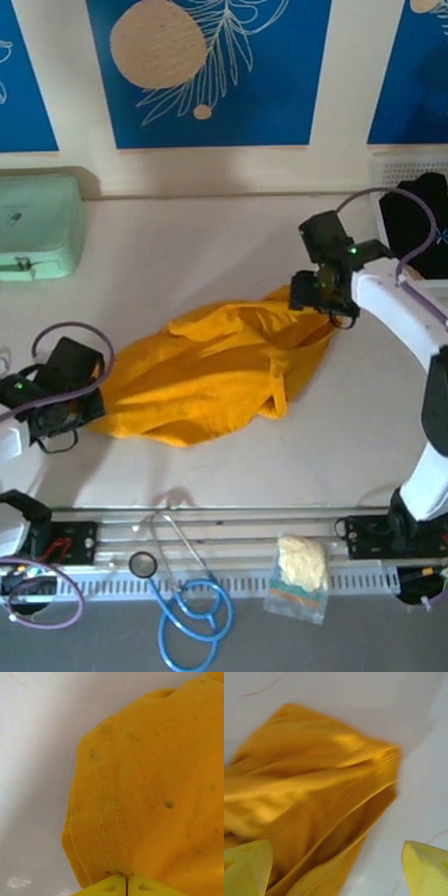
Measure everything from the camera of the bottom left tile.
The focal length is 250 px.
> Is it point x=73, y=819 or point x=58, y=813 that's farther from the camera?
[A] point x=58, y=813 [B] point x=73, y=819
[A]
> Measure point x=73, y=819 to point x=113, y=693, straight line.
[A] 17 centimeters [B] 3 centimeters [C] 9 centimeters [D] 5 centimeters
[C]
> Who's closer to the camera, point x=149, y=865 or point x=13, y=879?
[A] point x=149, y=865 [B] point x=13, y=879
[A]
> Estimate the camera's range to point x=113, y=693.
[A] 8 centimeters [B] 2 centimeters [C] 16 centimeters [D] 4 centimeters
[C]
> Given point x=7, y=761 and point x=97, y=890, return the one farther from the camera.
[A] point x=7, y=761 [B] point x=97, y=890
[A]
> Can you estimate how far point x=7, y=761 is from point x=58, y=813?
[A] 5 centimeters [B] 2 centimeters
[A]
